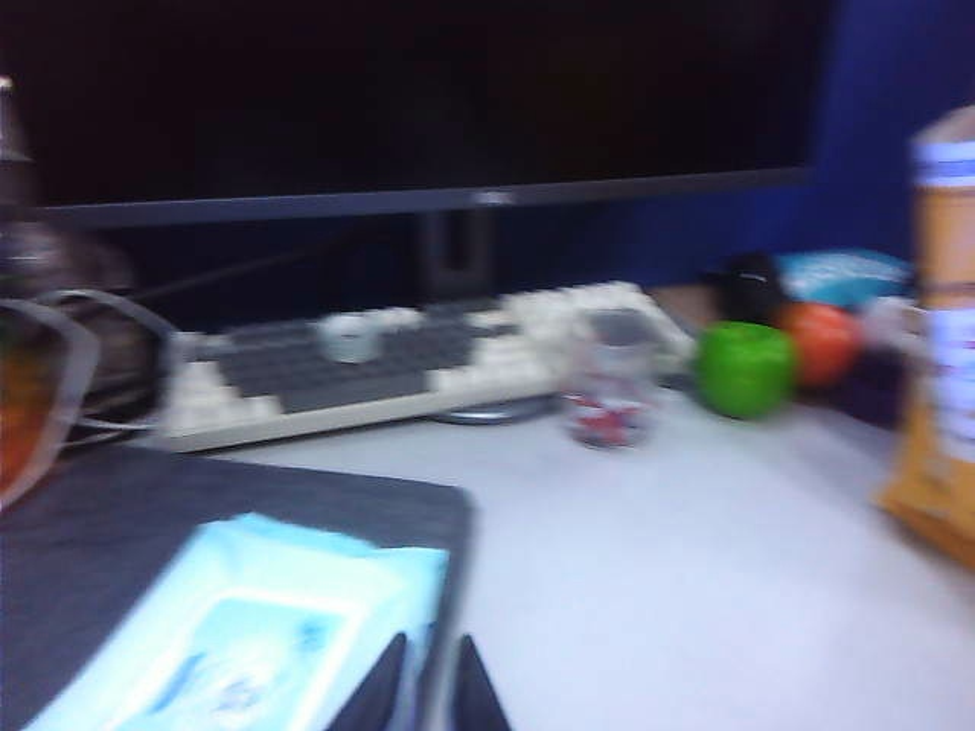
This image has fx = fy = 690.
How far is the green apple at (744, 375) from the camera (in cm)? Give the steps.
Physical size ≈ 7.8 cm
Opposite edges: (740, 416), (751, 324)
Size in the image = √((751 - 740)² + (416 - 324)²) = 93 px
Depth = focal length · physical size / size in the image = 690 · 7.8 / 93 = 57.9 cm
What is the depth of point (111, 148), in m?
0.446
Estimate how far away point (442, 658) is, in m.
0.352
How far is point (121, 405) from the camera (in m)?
0.526
